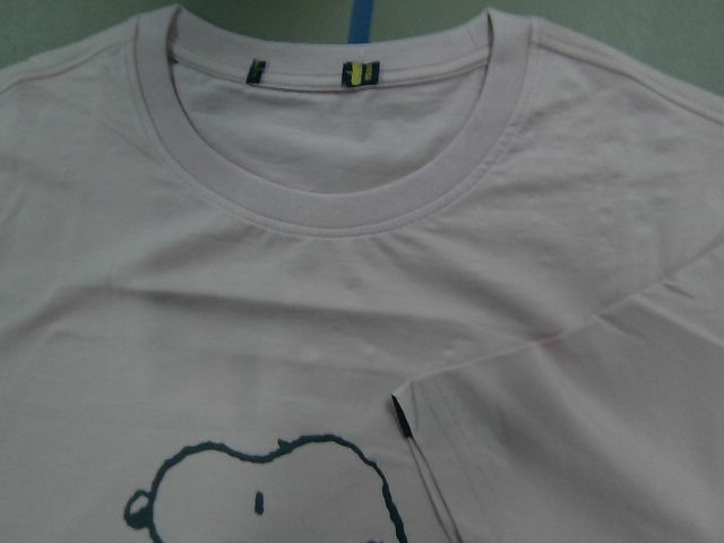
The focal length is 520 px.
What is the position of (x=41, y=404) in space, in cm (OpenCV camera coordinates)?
(-14.5, 6.1, 23.5)

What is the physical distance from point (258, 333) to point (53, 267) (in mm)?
107

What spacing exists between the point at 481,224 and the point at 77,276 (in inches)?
7.35

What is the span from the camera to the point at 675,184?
216mm

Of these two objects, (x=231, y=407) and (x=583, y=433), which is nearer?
(x=583, y=433)

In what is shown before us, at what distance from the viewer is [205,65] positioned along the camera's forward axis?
25.7 cm

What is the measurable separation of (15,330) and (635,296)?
0.274 m

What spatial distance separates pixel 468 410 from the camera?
20.9cm

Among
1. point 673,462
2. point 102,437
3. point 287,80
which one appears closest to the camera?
point 673,462

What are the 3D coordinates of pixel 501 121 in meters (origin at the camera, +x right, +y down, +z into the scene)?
(0.061, -0.066, 0.231)

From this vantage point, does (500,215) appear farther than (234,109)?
No

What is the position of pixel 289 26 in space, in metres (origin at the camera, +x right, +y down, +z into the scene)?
(-0.036, -0.119, 0.255)

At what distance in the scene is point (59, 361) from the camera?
238 mm

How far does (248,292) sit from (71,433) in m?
0.099

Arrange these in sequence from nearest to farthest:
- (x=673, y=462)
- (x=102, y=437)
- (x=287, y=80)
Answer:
(x=673, y=462) → (x=102, y=437) → (x=287, y=80)

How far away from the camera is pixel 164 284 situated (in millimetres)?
238

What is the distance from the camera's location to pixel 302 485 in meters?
0.213

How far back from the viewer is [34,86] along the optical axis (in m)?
0.268

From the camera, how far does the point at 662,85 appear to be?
0.225 metres

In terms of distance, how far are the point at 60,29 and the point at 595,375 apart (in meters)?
0.308

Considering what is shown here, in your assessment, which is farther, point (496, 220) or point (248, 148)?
point (248, 148)

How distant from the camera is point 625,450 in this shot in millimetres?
198

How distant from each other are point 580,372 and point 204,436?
0.157m
